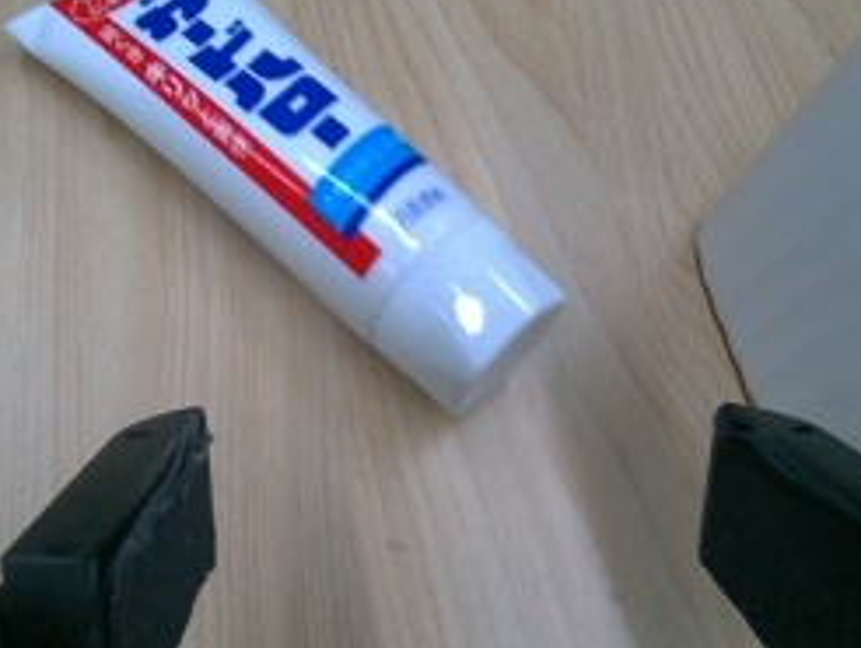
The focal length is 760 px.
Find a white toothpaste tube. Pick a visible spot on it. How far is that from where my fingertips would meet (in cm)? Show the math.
Where the fingertips would meet: pixel (454, 443), depth ≈ 11.2 cm
White toothpaste tube: pixel (176, 50), depth ≈ 18.2 cm
Forward = object depth - fingertip depth = 18.2 - 11.2 = 7.0 cm
Right of the fingertips ≈ -6.1 cm
Down from the fingertips ≈ -9.0 cm
Straight-line distance = √(forward² + right² + down²) = √(7.0² + (-6.1)² + (-9.0)²) = 12.9 cm
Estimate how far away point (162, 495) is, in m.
0.08
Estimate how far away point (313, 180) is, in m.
0.17
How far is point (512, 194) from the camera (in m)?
0.21
